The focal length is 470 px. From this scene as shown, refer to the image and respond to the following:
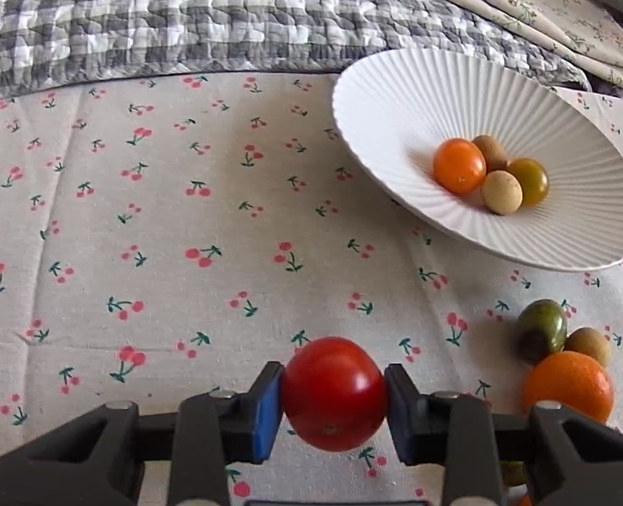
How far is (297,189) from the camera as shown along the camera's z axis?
0.879 feet

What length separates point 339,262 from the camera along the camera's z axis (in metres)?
0.237

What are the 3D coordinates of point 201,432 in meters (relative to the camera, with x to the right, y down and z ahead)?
(-0.022, 0.034, 0.084)

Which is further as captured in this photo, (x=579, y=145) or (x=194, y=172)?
(x=579, y=145)

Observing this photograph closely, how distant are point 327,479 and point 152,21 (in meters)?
0.330

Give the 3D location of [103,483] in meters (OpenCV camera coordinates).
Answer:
(-0.033, 0.035, 0.061)

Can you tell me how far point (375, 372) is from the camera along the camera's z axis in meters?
0.134

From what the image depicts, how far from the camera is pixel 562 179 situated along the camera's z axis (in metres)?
0.292

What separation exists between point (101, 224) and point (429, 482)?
20.5 centimetres

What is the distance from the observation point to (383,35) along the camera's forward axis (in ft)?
1.176

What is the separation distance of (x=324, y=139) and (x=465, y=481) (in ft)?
0.852

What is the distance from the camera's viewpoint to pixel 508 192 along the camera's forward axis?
25.9cm

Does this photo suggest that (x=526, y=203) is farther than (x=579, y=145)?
No

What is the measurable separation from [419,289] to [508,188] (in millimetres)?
88

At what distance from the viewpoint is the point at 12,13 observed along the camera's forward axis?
0.284m

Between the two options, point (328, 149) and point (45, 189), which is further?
point (328, 149)

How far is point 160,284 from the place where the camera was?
218mm
